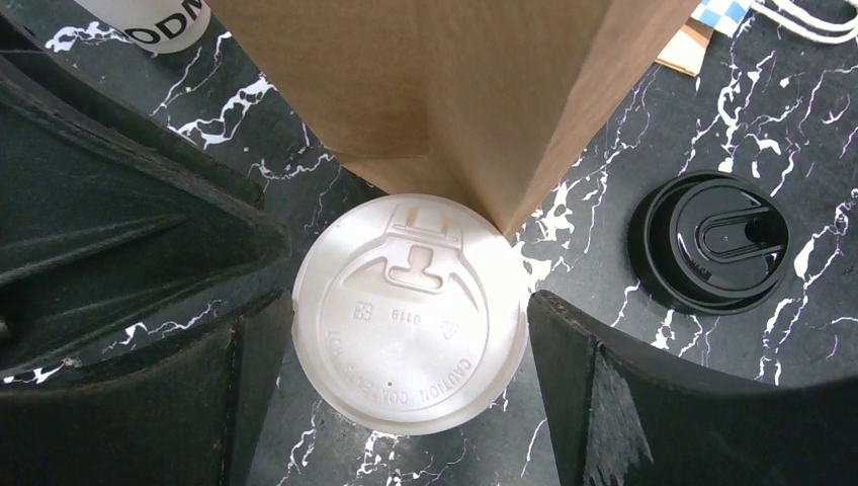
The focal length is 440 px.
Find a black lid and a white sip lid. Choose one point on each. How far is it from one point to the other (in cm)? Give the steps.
Black lid: pixel (710, 227), depth ≈ 25.4 cm
White sip lid: pixel (409, 328), depth ≈ 14.5 cm
Gap in the image plane ≈ 17.5 cm
Depth gap = 25.4 - 14.5 = 10.9 cm
Distance = √(gap in the image plane² + depth gap²) = √(17.5² + 10.9²) = 20.6 cm
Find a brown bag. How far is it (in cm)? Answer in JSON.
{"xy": [415, 111], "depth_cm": 18.0}
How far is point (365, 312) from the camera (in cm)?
14.7
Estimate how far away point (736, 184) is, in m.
0.254
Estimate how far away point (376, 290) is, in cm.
14.8
